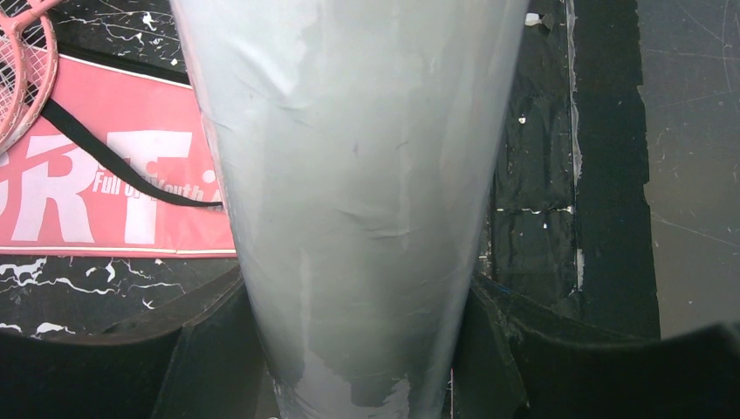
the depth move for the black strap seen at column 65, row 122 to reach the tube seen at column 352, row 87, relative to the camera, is closer
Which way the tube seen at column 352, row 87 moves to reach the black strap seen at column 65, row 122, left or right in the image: left.
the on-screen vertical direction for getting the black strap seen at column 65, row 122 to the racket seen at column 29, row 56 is up
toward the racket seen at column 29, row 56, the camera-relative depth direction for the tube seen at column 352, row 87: farther
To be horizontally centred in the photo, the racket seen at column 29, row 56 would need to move right.
